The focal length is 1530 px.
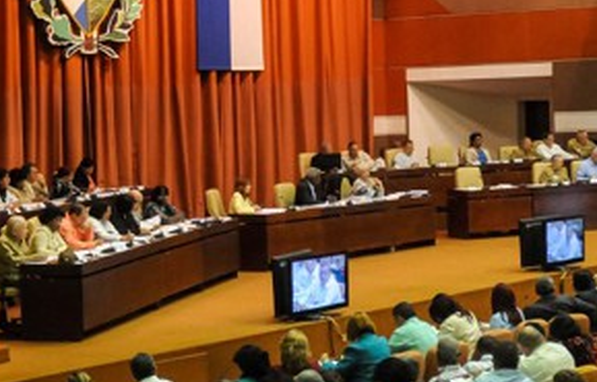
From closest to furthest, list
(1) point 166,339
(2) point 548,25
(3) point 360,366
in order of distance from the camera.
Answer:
(3) point 360,366, (1) point 166,339, (2) point 548,25

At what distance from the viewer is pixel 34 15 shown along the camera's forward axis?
54.8ft

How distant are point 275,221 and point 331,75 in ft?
19.4

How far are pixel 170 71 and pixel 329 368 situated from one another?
10067 millimetres

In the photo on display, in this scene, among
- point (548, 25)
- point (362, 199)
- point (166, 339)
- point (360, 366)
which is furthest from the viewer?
point (548, 25)

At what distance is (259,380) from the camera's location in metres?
7.50

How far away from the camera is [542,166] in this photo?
18.3 metres

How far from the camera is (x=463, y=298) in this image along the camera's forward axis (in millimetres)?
13306

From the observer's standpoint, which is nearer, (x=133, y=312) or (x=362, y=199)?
(x=133, y=312)

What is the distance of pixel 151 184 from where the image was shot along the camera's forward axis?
18.5m

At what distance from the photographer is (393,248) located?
55.2 feet

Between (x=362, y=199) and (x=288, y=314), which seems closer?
(x=288, y=314)

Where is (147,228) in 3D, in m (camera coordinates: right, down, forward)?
(-1.34, 0.33, 13.76)

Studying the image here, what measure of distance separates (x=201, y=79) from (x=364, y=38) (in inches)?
132

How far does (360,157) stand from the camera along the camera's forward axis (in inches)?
692

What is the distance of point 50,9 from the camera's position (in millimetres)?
16862

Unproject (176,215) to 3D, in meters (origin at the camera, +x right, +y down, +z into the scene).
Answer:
(-1.16, 0.24, 14.70)

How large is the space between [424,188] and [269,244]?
147 inches

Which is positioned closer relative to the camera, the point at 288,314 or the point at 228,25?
the point at 288,314

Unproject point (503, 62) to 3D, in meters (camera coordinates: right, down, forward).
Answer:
(2.94, -1.85, 21.85)

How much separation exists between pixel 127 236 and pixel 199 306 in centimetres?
87

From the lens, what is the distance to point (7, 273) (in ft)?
40.1

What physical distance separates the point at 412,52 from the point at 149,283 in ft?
34.6
